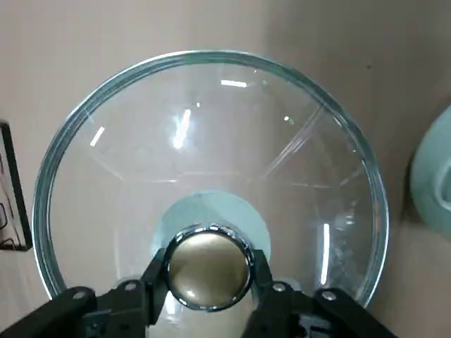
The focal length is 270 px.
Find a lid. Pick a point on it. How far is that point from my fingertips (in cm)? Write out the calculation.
Where the fingertips would meet: at (212, 261), depth ≈ 15.6 cm
Lid: at (306, 176), depth ≈ 37.1 cm
Forward = object depth - fingertip depth = 37.1 - 15.6 = 21.5 cm
Right of the fingertips ≈ 11.6 cm
Down from the fingertips ≈ -4.6 cm
Straight-line distance = √(forward² + right² + down²) = √(21.5² + 11.6² + (-4.6)²) = 24.9 cm
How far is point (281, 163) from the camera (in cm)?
38.0
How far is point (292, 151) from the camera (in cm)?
36.2
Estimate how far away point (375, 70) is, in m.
0.368
